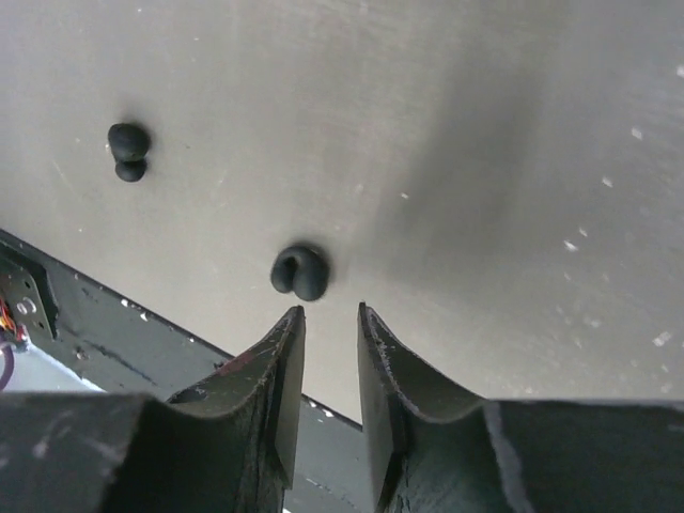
Q: What's the distance between the gripper's fingertips and the tiny black earbud at (300,271)? Tell me briefly.
A: My estimate: 3.4 cm.
